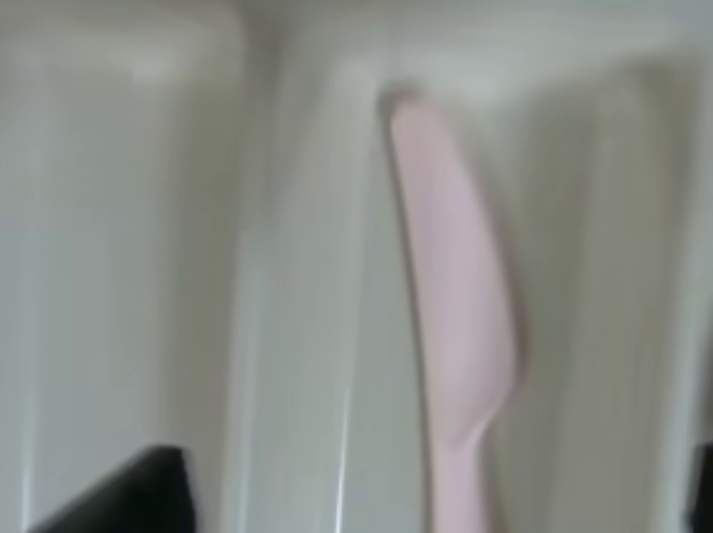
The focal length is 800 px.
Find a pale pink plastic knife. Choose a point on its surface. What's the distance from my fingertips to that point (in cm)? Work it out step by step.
Where the fingertips would meet: at (441, 485), depth ≈ 9.5 cm
Pale pink plastic knife: at (465, 325), depth ≈ 19.2 cm
Ahead = object depth − fingertip depth = 19.2 − 9.5 = 9.7 cm
Right of the fingertips ≈ 0.5 cm
Down from the fingertips ≈ -0.4 cm
Distance = √(ahead² + right² + down²) = √(9.7² + 0.5² + (-0.4)²) = 9.7 cm
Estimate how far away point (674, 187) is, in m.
0.16
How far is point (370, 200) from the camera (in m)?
0.19
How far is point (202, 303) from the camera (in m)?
0.20
